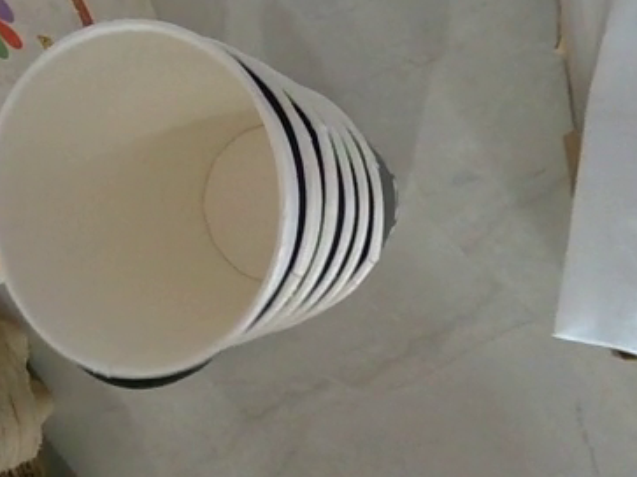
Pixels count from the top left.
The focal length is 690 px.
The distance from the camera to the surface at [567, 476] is 33.2 cm.
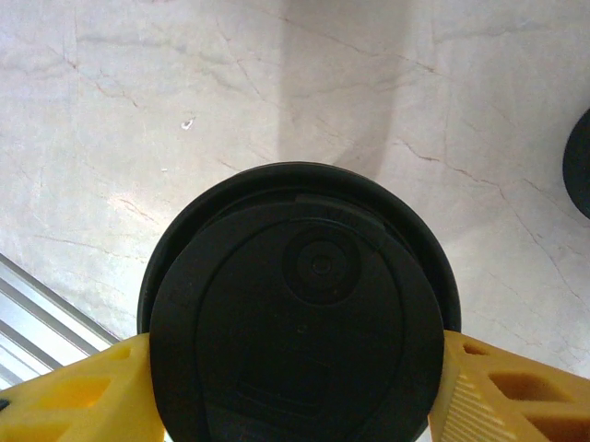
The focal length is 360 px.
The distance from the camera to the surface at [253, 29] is 23.0 cm.
